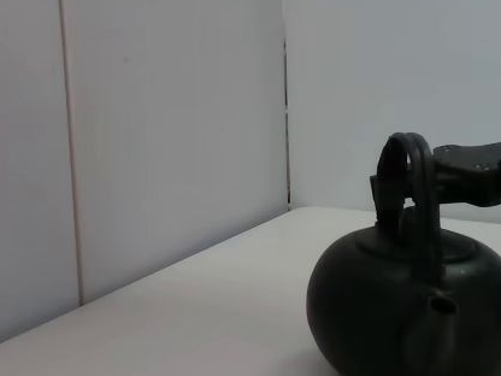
Question: Can u tell how long the spout is
[cm] Tell me briefly.
Answer: About 4.6 centimeters.

Question: need width of the spout
[cm] Tell me briefly.
Answer: Approximately 2.8 centimeters.

Question: Let me know the depth of the spout. [cm] Tell me briefly.
Answer: 41.6 centimeters, roughly.

